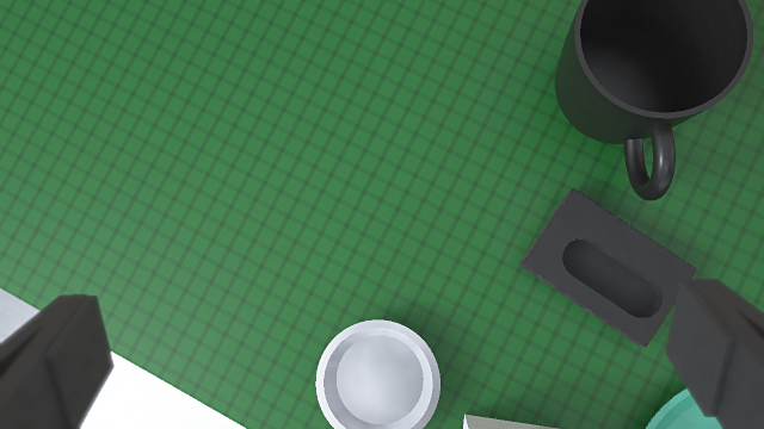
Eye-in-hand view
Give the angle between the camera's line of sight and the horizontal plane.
82 degrees.
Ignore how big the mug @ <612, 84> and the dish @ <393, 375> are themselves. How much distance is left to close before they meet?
14 centimeters.
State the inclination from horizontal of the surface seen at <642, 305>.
0 degrees.
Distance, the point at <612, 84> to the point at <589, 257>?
10 centimeters.
